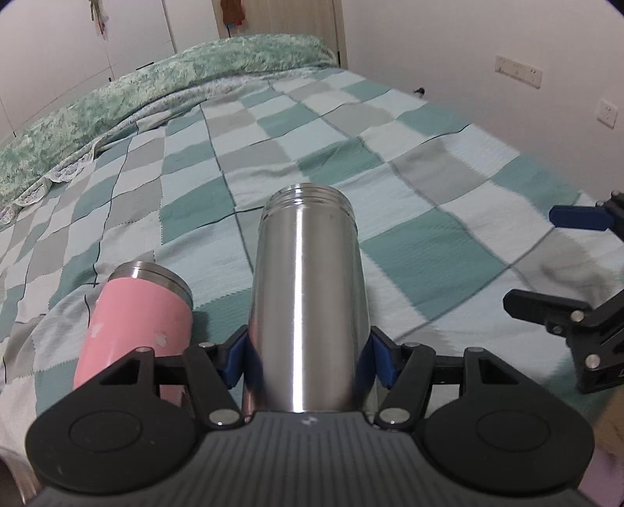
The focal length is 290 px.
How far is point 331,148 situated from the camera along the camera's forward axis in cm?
39.1

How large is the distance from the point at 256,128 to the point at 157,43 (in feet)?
5.256

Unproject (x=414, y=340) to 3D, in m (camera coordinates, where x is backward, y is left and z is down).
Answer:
(-0.202, -0.074, 0.059)

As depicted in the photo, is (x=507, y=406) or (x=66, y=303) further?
(x=66, y=303)

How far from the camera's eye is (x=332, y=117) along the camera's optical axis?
0.467m

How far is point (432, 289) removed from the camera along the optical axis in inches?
8.97

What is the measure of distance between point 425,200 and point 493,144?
0.182 metres

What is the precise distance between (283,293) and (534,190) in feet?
1.097

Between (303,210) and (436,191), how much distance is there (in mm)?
218

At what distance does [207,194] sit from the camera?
1.175 feet

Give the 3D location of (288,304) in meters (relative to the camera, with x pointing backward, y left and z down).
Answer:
(-0.121, 0.011, 0.018)

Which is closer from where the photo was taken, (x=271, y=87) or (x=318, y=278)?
(x=318, y=278)

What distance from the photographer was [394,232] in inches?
10.89

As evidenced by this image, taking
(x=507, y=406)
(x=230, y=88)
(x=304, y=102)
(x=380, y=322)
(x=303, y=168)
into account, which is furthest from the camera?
(x=230, y=88)

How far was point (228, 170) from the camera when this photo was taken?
39.4 cm

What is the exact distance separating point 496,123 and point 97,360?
5.398 ft

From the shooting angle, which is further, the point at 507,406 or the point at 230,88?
the point at 230,88

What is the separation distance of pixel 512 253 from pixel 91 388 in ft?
1.019

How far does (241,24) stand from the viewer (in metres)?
1.408

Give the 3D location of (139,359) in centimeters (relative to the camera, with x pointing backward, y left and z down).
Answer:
(-8.2, 5.9, 3.3)

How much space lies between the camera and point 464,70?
3.716ft

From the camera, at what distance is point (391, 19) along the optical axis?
132.1cm

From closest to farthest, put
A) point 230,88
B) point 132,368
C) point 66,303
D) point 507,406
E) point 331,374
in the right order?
point 507,406
point 132,368
point 331,374
point 66,303
point 230,88
